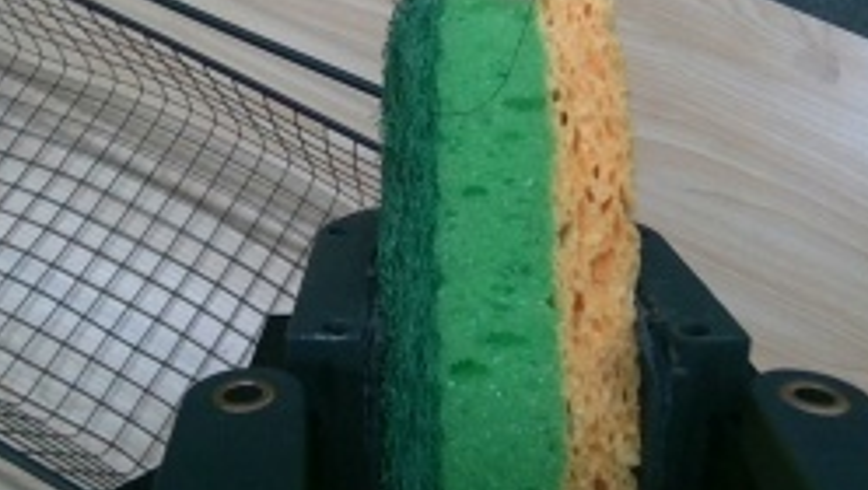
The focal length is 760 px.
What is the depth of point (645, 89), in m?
0.382
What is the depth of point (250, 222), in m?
0.335
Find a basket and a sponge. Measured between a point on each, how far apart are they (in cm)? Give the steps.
Basket: at (99, 285), depth: about 31.8 cm
Sponge: at (505, 264), depth: about 7.1 cm
Gap across the image: about 14.2 cm
Depth gap = 31.8 - 7.1 = 24.7 cm
Straight-line distance = sqrt(gap across the image^2 + depth gap^2) = sqrt(14.2^2 + 24.7^2) = 28.5 cm
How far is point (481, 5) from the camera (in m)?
0.077
